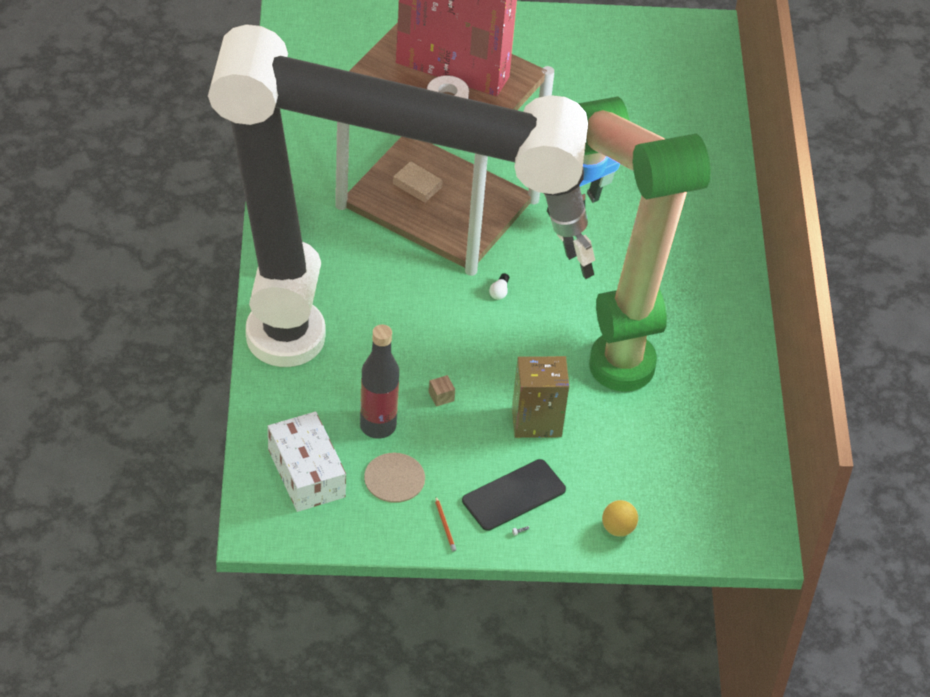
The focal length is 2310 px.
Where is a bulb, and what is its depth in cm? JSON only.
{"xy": [500, 287], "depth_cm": 392.8}
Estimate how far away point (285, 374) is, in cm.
381.6
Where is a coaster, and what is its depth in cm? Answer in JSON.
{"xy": [394, 477], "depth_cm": 368.6}
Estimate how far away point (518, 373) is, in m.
3.681
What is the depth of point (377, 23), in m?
4.385
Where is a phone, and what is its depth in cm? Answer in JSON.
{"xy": [514, 494], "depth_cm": 367.2}
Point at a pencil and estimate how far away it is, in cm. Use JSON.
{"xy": [445, 525], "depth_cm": 362.7}
